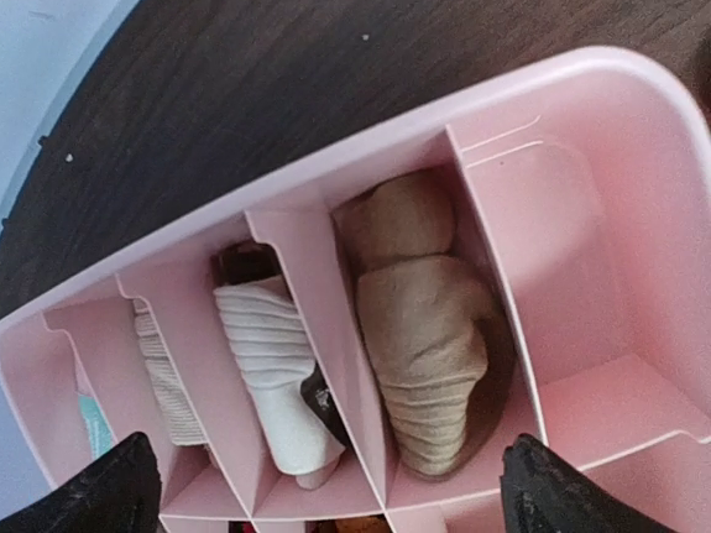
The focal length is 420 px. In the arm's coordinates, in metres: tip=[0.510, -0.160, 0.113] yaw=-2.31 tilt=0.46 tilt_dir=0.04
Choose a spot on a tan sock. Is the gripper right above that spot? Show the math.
Tan sock: at (421, 348)
Where the gripper would land: (382, 378)
Error right in the image ≈ 0.014 m
Error up in the image ≈ 0.014 m
Image right, in the arm's axes = (cos(yaw), sin(yaw)) = (cos(-2.31), sin(-2.31)) = (-0.674, -0.739)
Image up, in the arm's axes = (-sin(yaw), cos(yaw)) = (0.739, -0.674)
Move = error right × image right + error up × image up = 0.014 × (-0.674, -0.739) + 0.014 × (0.739, -0.674) = (0.001, -0.020) m
New position = tip + move = (0.510, -0.160) + (0.001, -0.020) = (0.511, -0.180) m
Distance to move = √(0.001² + (-0.020)²) = 0.02002 m
Lined up (within 0.02 m)? 0.02002 ≥ 0.02, so no
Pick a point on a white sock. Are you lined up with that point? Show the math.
White sock: at (272, 372)
Where the gripper would land: (382, 378)
Error right in the image ≈ -0.043 m
Error up in the image ≈ -0.002 m
Image right, in the arm's axes = (cos(yaw), sin(yaw)) = (cos(-2.31), sin(-2.31)) = (-0.674, -0.739)
Image up, in the arm's axes = (-sin(yaw), cos(yaw)) = (0.739, -0.674)
Move = error right × image right + error up × image up = -0.043 × (-0.674, -0.739) + (-0.002) × (0.739, -0.674) = (0.028, 0.033) m
New position = tip + move = (0.510, -0.160) + (0.028, 0.033) = (0.538, -0.127) m
Distance to move = √(0.028² + 0.033²) = 0.043 m
Lined up (within 0.02 m)? 0.043 ≥ 0.02, so no
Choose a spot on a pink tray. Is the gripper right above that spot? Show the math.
Pink tray: at (563, 100)
Where the gripper would land: (382, 378)
Error right in the image ≈ 0.054 m
Error up in the image ≈ 0.091 m
Image right, in the arm's axes = (cos(yaw), sin(yaw)) = (cos(-2.31), sin(-2.31)) = (-0.674, -0.739)
Image up, in the arm's axes = (-sin(yaw), cos(yaw)) = (0.739, -0.674)
Move = error right × image right + error up × image up = 0.054 × (-0.674, -0.739) + 0.091 × (0.739, -0.674) = (0.031, -0.101) m
New position = tip + move = (0.510, -0.160) + (0.031, -0.101) = (0.541, -0.261) m
Distance to move = √(0.031² + (-0.101)²) = 0.106 m
Lined up (within 0.02 m)? 0.106 ≥ 0.02, so no
